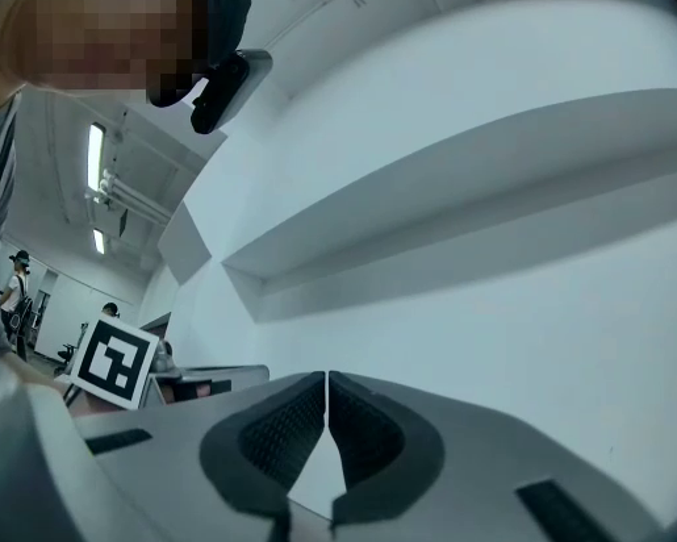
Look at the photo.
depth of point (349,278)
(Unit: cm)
43.0
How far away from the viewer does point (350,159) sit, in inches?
13.3
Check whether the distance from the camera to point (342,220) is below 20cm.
No.
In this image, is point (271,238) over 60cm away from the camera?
No.
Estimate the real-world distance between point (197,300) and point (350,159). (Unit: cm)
49.1
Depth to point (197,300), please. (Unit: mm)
446
